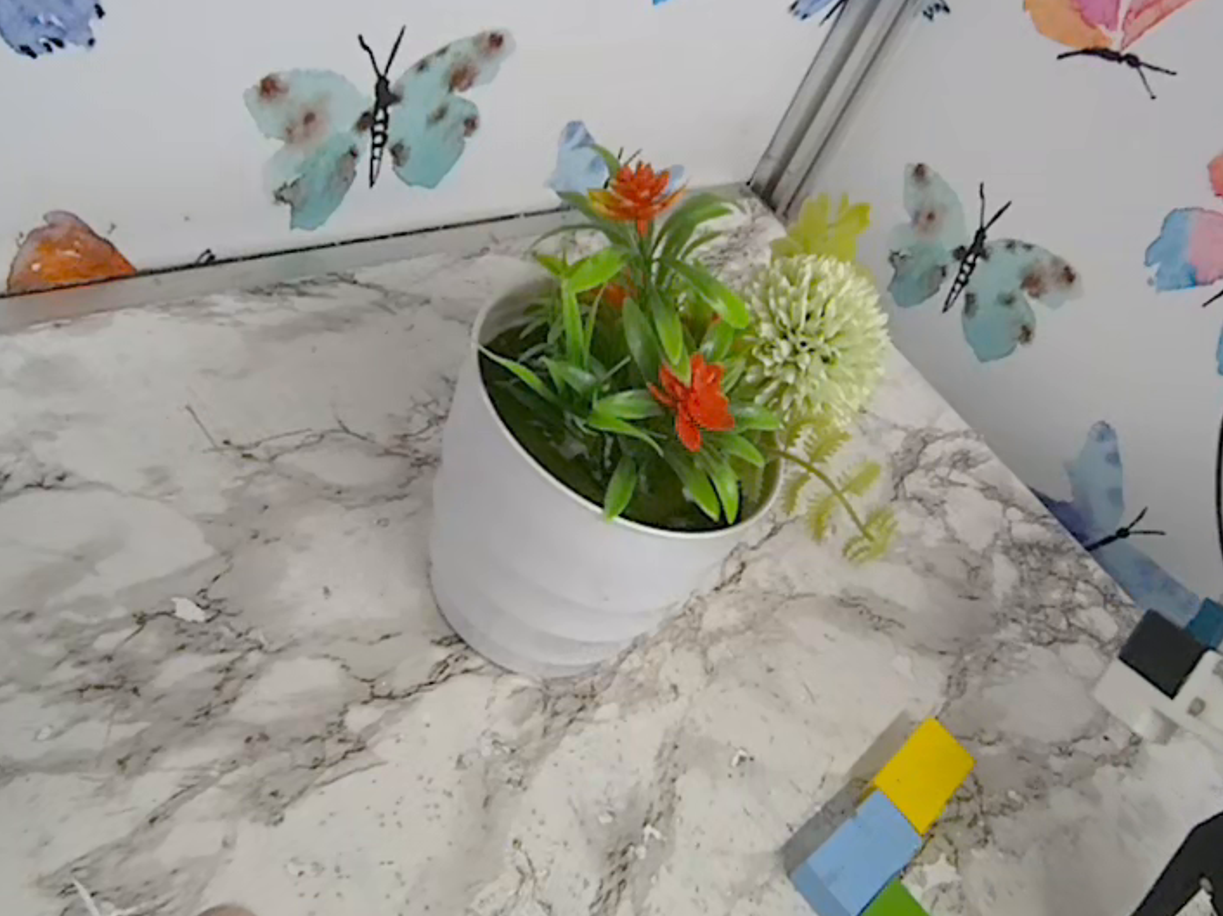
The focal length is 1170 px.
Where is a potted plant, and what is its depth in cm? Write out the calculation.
Pixel: (652, 393)
Edges: (659, 170), (659, 620)
Size in pixels = 620 - 170 = 450 px
Actual size ~ 15.8 cm
Depth = focal length * actual size / size in pixels = 1170 * 15.8 / 450 = 41.1 cm
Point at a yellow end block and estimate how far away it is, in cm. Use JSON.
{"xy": [918, 776], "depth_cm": 53.4}
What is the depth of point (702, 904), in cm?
45.7
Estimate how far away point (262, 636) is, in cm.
44.3
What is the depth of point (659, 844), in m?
0.464
